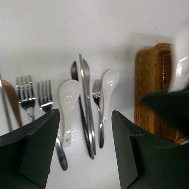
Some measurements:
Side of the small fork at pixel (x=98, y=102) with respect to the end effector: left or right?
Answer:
Right.
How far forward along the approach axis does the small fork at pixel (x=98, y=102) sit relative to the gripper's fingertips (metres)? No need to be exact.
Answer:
0.13 metres.
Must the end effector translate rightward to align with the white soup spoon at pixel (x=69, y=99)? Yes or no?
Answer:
No.
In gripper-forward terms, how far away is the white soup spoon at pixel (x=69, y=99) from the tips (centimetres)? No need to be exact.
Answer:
10 centimetres.
